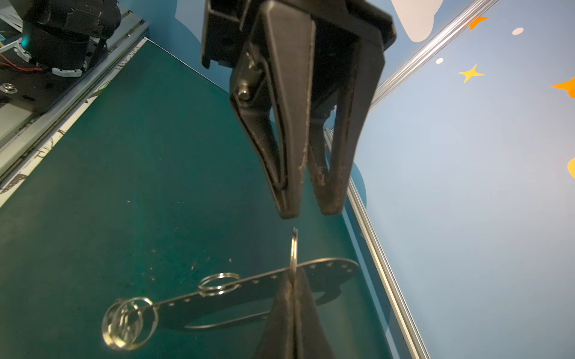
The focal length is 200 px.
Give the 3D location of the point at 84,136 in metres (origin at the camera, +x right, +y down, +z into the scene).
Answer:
(-0.299, -0.039, 0.294)

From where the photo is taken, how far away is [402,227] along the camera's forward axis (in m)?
0.604

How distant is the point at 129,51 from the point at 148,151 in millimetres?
275

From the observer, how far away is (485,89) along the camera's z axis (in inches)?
22.58

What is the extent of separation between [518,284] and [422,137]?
40.1cm

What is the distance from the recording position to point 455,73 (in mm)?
654

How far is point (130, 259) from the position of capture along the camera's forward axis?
25.1cm

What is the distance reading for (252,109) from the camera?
124 mm

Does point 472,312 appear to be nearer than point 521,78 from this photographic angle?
Yes

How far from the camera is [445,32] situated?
2.293 feet

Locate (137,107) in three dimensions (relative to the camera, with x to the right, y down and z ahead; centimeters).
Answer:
(-29.1, -10.5, 38.8)

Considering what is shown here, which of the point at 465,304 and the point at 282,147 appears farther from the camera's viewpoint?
the point at 465,304

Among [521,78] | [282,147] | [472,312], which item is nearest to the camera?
[282,147]

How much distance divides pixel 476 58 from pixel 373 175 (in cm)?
45.3

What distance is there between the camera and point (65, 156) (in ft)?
0.870

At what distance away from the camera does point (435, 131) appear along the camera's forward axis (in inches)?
24.94

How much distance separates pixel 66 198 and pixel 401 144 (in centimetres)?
81.1

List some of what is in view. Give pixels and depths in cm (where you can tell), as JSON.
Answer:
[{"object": "keyring", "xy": [219, 285]}, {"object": "worktop", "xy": [140, 186], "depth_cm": 30.9}]
